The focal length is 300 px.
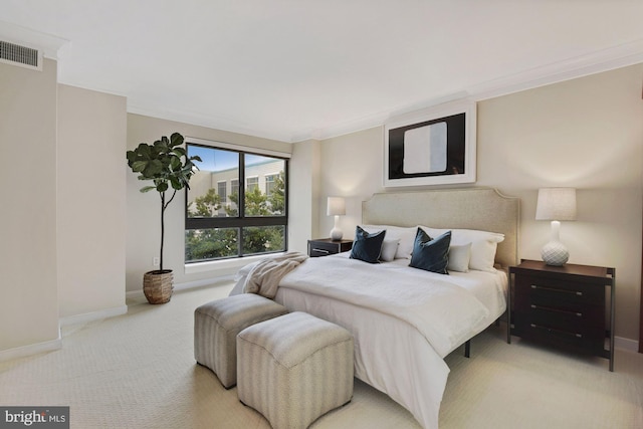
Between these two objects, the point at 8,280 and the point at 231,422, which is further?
the point at 8,280

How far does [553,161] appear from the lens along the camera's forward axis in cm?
302

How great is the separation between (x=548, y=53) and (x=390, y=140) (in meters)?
2.00

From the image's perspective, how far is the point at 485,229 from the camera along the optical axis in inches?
133

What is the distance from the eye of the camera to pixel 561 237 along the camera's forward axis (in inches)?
118

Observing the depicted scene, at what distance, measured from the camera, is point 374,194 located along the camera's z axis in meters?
4.61

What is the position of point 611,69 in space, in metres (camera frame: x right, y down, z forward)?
(2.60, -1.30, 2.71)

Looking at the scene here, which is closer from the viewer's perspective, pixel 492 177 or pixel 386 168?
pixel 492 177

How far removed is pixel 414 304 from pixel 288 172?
172 inches

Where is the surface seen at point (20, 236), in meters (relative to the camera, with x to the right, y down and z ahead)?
(-2.53, 0.19, 2.53)

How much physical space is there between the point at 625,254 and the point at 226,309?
3438mm

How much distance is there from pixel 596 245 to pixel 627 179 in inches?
24.8

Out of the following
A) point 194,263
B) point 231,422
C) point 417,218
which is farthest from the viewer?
point 194,263

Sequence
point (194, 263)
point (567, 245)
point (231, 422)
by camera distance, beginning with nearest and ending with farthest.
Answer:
point (231, 422) → point (567, 245) → point (194, 263)

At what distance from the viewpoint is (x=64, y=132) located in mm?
3211

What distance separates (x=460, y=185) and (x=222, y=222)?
143 inches

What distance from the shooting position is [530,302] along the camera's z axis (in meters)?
2.67

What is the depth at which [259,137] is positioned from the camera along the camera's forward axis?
5.38 metres

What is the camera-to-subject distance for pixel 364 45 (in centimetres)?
257

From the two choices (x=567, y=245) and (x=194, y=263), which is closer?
(x=567, y=245)

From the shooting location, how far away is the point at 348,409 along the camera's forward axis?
6.15ft

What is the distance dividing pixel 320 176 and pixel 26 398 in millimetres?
4509

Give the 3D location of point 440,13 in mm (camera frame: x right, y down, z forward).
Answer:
(850, -1434, 2154)
